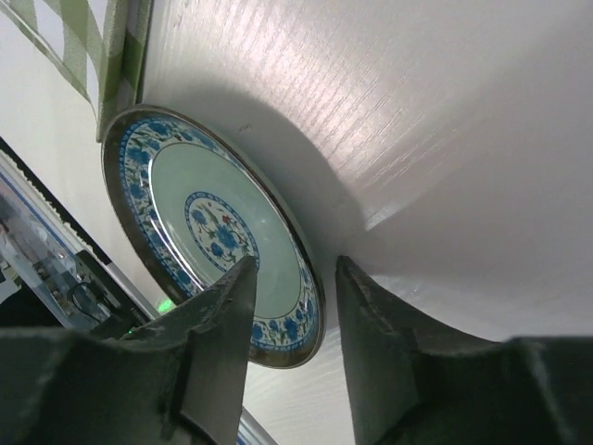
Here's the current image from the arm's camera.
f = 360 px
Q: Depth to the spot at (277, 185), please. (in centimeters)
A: 15.0
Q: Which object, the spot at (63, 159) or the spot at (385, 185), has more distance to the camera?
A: spot at (63, 159)
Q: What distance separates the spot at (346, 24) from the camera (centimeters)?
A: 9.9
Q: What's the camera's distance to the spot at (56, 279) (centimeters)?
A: 54.3
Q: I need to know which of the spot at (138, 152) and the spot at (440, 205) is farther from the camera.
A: spot at (138, 152)
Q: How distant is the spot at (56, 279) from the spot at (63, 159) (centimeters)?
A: 34.6
